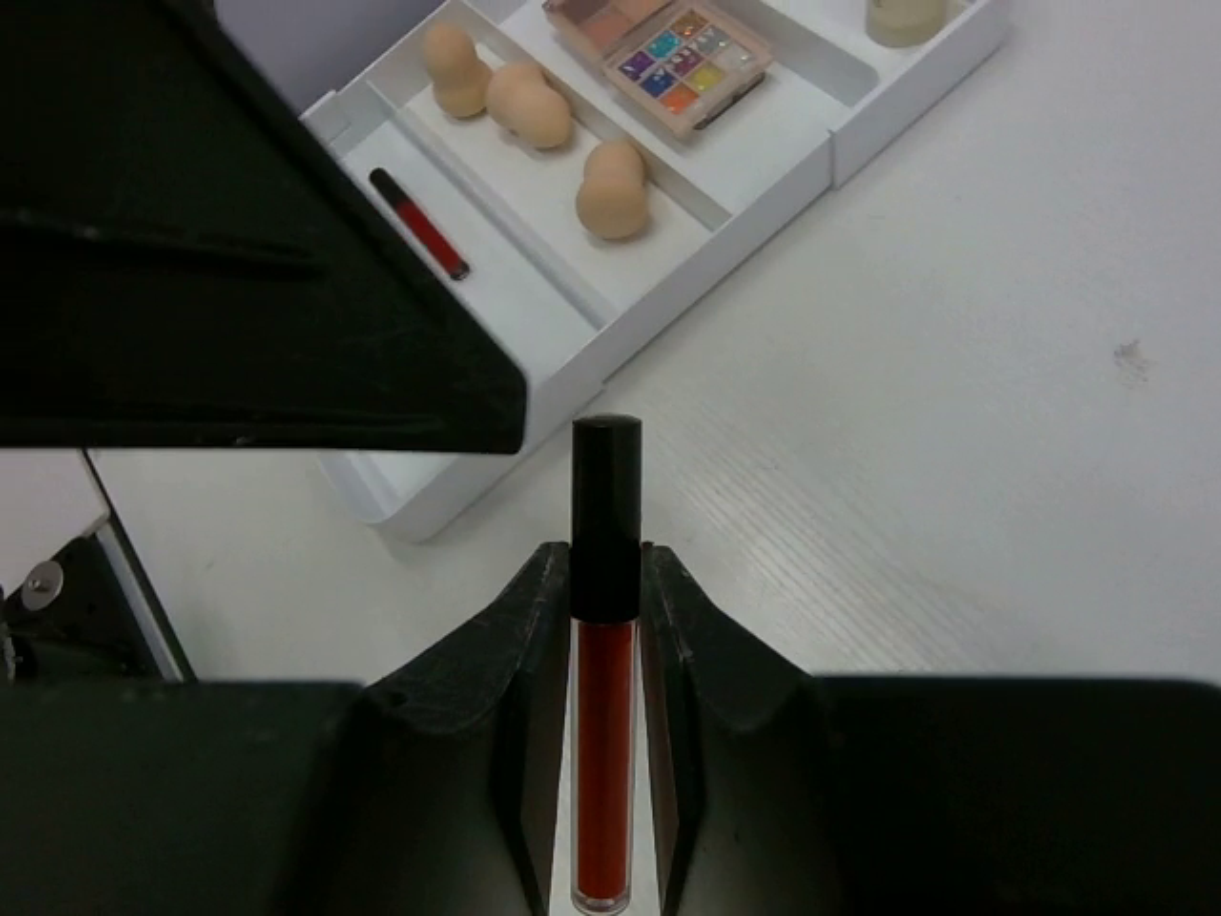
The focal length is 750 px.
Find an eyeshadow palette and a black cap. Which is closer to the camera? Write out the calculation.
Eyeshadow palette: at (676, 56), depth: about 42.1 cm
Black cap: at (607, 437), depth: about 13.7 cm
Comparison: 13.7 < 42.1
Closer: black cap
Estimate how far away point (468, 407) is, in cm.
10.5
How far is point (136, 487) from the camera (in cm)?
45.0
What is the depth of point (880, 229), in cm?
37.6
